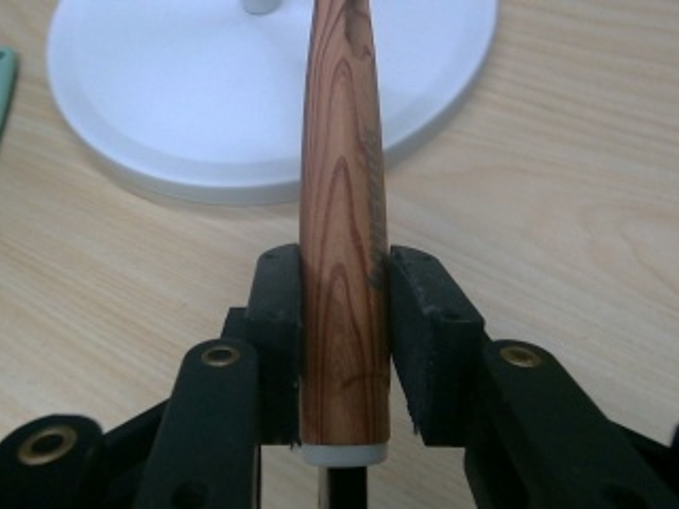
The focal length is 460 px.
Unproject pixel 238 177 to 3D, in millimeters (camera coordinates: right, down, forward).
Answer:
(-38, -29, 172)

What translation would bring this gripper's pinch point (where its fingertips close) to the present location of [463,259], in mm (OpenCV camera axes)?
(43, -5, 54)

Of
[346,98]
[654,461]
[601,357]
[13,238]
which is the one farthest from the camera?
[13,238]

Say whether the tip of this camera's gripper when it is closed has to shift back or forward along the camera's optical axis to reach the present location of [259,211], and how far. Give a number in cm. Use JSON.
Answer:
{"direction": "forward", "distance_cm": 6.6}

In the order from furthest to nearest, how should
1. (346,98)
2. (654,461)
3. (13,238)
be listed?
1. (13,238)
2. (346,98)
3. (654,461)

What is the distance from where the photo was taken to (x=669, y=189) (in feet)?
0.575

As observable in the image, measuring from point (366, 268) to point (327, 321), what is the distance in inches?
0.50

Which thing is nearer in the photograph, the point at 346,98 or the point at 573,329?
the point at 346,98

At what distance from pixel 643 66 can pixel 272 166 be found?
0.525ft

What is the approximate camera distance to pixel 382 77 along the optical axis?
0.190m

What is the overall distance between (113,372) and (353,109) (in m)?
0.123

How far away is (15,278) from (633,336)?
0.221 m

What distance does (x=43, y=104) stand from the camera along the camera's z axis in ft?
0.682

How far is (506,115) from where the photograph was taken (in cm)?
19.3

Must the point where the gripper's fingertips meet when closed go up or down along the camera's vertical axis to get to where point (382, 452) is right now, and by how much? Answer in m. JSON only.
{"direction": "down", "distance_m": 0.029}

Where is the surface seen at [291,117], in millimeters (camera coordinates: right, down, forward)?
(-19, -55, 184)

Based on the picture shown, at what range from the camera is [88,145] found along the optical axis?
0.183m

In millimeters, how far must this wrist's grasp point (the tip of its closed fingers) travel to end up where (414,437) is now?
62

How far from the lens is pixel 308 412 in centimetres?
8.2

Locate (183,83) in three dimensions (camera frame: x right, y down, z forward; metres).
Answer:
(-0.068, -0.074, 0.195)

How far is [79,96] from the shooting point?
0.194 metres

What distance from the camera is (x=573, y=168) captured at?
0.593ft

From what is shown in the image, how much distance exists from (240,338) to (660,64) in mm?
215

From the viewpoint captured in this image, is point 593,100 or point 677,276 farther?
point 593,100

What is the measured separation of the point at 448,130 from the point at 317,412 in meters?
0.142

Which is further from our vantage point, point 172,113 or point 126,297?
point 172,113

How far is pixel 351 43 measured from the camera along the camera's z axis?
0.101m
